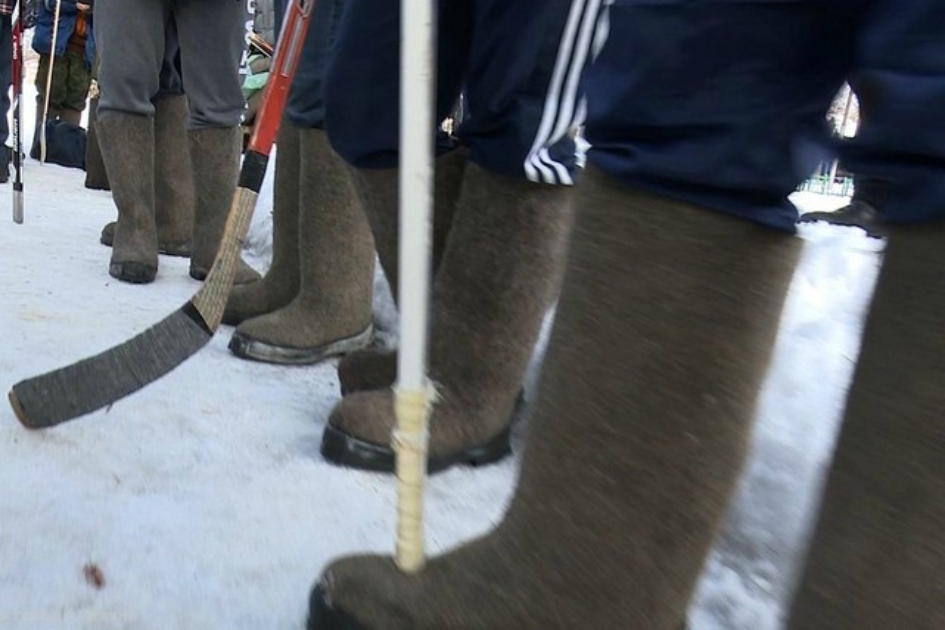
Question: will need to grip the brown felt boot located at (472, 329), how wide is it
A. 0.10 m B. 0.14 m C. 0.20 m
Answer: B

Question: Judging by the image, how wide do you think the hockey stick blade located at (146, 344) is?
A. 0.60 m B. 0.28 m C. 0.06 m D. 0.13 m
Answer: C

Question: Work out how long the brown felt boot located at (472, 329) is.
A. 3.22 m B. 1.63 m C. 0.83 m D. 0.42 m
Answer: D

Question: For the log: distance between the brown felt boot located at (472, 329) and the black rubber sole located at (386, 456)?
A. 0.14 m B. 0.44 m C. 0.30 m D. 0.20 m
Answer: D

